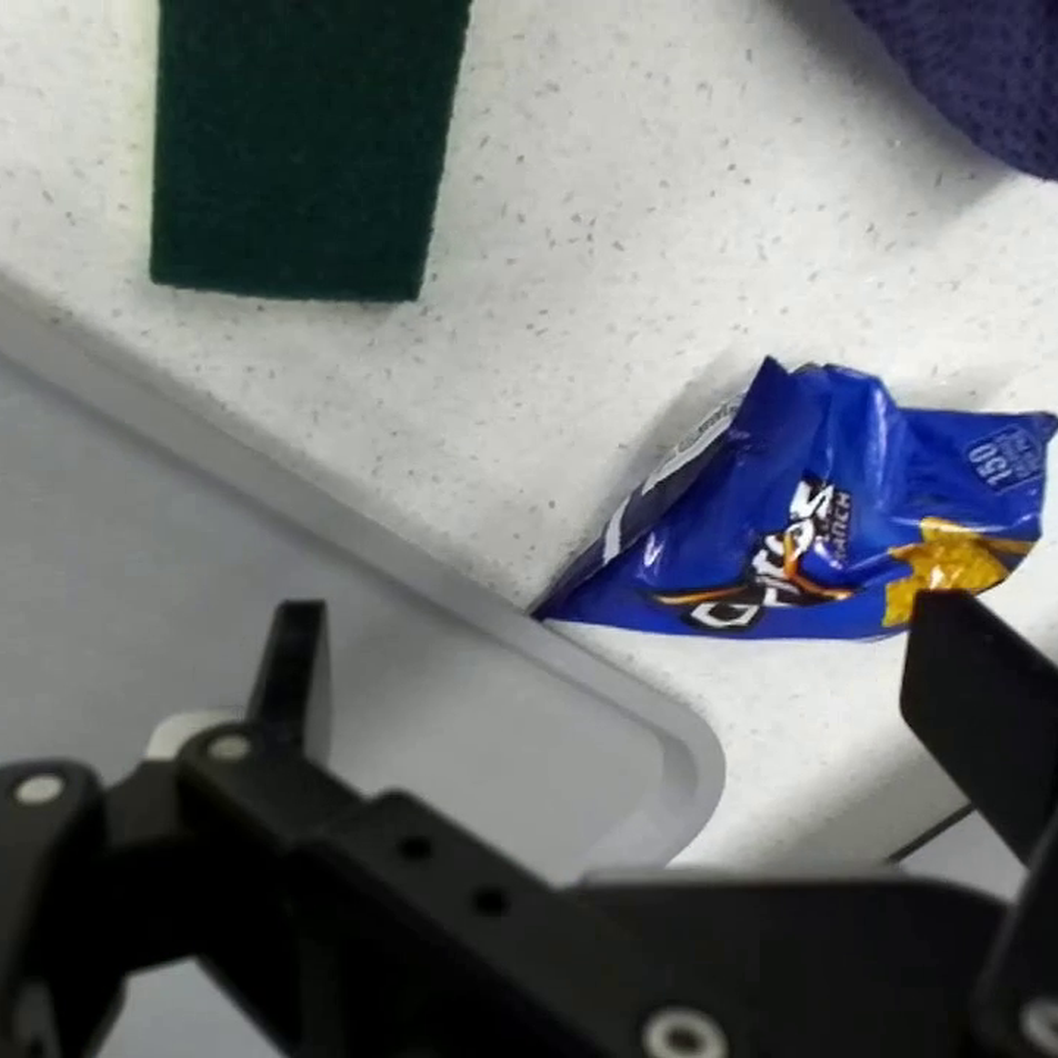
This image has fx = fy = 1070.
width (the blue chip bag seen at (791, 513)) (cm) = 11.5
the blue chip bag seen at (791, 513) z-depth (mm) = 319
